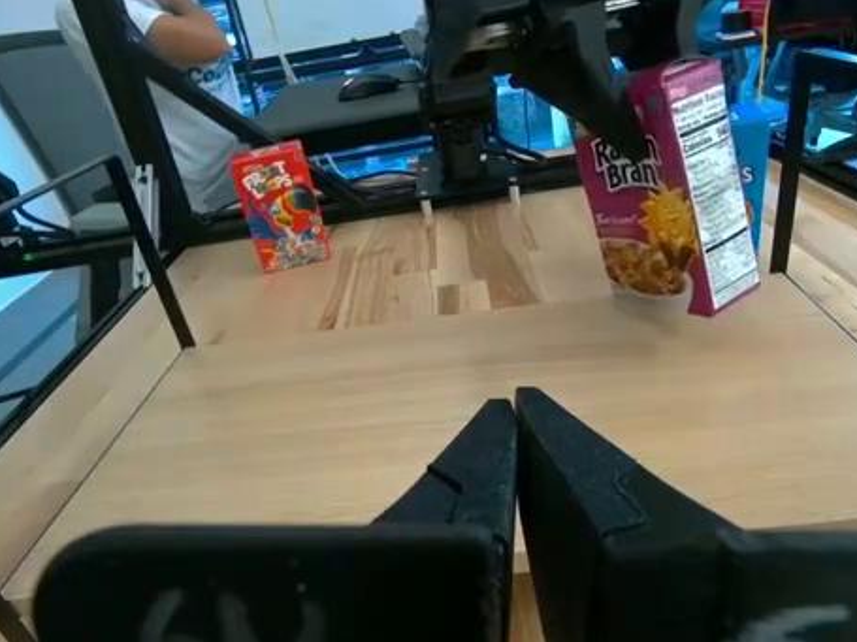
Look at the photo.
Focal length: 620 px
measured depth of the red cereal box at [270, 172] (cm)	60.8
the red cereal box at [270, 172]_width (cm)	7.3
the black frame rail at [824, 63] camera range (cm)	32.0
proximity winner the blue box at [748, 117] vs the pink cereal box at [667, 204]	pink cereal box
length (the red cereal box at [270, 172]) (cm)	12.6
